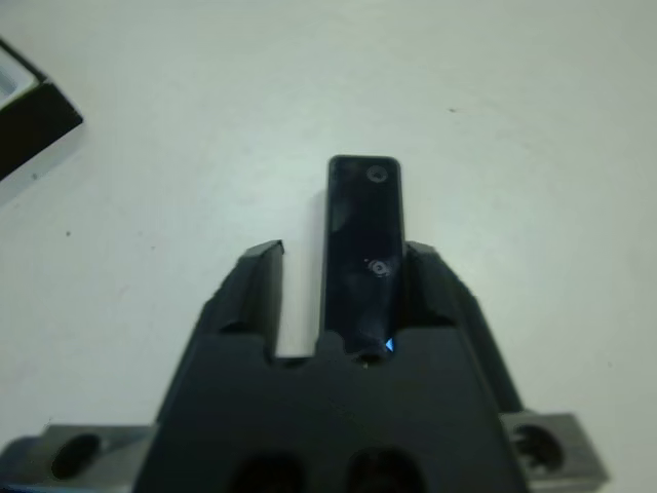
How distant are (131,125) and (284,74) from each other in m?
0.078

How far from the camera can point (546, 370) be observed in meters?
0.107

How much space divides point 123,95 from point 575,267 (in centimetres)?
21.9

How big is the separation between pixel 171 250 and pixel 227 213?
26 millimetres

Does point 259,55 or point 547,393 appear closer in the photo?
point 547,393

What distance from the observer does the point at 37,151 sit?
13.2cm

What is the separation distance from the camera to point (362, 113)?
0.485 feet

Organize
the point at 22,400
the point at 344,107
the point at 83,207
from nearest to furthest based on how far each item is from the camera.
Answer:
the point at 22,400 < the point at 83,207 < the point at 344,107

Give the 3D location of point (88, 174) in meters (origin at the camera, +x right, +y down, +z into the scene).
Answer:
(-0.109, -0.039, 0.132)

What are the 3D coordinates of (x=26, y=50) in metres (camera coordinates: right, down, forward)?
(-0.174, -0.118, 0.158)

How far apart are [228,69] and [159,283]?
11.5 cm

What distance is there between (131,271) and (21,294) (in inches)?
1.68

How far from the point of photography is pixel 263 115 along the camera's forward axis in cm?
14.6

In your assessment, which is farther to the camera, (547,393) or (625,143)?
(625,143)

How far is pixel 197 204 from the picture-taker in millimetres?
128

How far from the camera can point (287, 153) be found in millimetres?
139

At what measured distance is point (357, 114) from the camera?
14.7 cm

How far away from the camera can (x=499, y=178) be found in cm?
13.6

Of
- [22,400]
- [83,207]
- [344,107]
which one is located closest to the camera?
[22,400]

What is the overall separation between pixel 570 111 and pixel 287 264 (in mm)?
160

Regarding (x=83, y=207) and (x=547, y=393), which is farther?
(x=83, y=207)

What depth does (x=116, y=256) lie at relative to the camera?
0.120 metres

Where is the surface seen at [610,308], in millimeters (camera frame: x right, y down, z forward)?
(105, 17, 116)
